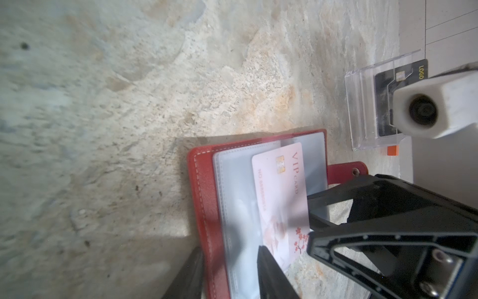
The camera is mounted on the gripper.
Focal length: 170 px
Query: Relative to where the hand is now, is the red wallet left or right? Tell me briefly.
Result: My answer: right.
Query: Vertically, in the gripper's view, how far is the pink card at pixel (277, 165) from the jaws' center line? Tell me briefly.
Result: 2.9cm up.
Query: How far off is the black card at pixel (392, 79) from whoever took this picture? Tell me briefly.
Result: I'd say 23.1cm.
Query: How far laterally do the gripper fingers have to travel to be aligned with the pink card at pixel (277, 165)? Tell me briefly.
Result: I'd say 3.6cm right.
Query: Give the vertical distance between the gripper's pointing direction and the black card at pixel (392, 79) in the hand-mounted camera view. Tell me briefly.
Result: Nudge it 7.6cm up.
Query: By how much, and which way, is the black card at pixel (392, 79) off to the side of the gripper? Tell me briefly.
Result: Best guess: 22.7cm right.
